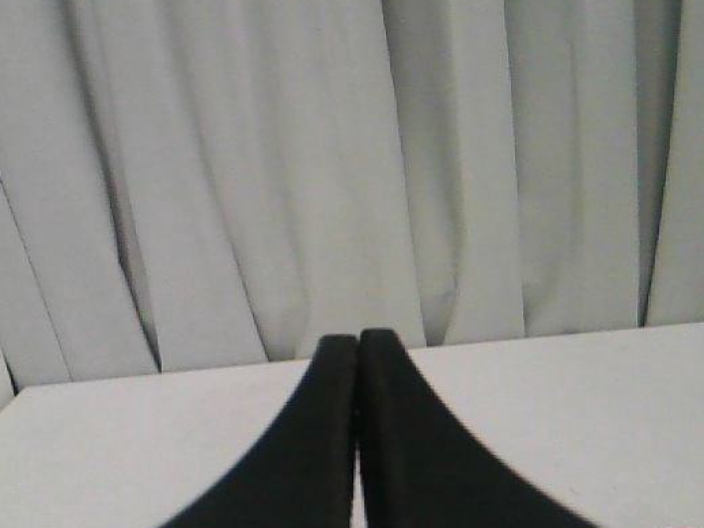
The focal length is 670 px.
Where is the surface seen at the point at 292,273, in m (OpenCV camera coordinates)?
(-0.059, 0.009, 0.669)

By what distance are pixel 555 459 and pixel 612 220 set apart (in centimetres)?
24.7

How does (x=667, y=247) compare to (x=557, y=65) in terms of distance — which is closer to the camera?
(x=557, y=65)

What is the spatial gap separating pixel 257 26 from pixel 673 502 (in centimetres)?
49.7

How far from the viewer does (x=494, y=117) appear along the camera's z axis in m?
0.60

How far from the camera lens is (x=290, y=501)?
0.07m

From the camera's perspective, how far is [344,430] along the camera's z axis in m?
0.09

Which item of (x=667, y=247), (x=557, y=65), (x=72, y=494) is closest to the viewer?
(x=72, y=494)

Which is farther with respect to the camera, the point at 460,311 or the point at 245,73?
the point at 460,311

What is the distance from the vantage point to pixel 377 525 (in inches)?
3.38

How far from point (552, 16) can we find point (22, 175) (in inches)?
19.74

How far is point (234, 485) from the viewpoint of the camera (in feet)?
0.25

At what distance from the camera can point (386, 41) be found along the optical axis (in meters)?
0.60

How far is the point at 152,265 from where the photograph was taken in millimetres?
652

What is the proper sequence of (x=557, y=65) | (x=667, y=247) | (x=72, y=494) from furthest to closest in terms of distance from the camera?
(x=667, y=247)
(x=557, y=65)
(x=72, y=494)

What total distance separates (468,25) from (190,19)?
24.4 cm

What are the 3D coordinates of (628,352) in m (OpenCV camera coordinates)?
(0.267, 0.085, 0.648)

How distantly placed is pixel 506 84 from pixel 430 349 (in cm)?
27.4

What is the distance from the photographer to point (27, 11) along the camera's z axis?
0.58 metres

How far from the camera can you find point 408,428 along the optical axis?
8.7 centimetres

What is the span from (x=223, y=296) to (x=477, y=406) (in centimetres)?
26.5

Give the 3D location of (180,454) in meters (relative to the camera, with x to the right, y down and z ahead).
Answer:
(-0.141, 0.156, 0.564)
